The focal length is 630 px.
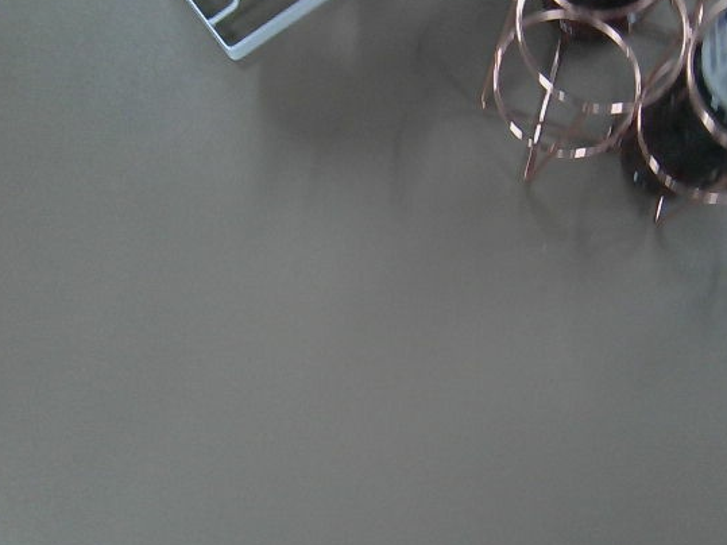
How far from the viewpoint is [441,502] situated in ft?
1.32

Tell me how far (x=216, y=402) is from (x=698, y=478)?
0.33 metres

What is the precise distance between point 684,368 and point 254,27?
38.9cm

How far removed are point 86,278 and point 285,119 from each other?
0.17m

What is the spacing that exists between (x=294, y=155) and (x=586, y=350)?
24.4 centimetres

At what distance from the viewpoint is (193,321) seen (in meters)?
0.42

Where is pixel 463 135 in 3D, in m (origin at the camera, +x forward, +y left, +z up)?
(0.457, -0.073, 0.100)

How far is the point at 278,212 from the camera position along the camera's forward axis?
439mm

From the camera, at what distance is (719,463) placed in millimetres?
416

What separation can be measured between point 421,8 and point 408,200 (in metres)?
0.15

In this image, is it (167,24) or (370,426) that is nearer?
(370,426)

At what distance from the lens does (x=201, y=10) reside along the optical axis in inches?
18.10

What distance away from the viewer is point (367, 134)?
1.490ft

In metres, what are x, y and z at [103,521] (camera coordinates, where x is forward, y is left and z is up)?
(0.390, 0.162, -0.155)

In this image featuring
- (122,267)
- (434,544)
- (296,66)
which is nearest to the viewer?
(434,544)

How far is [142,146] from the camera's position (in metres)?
0.44

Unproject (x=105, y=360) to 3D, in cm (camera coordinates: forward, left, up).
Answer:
(41.2, 16.8, -5.8)

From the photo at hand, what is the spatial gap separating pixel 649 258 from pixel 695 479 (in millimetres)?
153

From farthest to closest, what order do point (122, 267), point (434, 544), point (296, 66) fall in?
point (296, 66), point (122, 267), point (434, 544)

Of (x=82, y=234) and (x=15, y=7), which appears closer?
(x=82, y=234)

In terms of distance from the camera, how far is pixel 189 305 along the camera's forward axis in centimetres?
42.2

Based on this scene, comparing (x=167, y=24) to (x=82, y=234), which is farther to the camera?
(x=167, y=24)

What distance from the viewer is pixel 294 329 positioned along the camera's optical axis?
16.61 inches
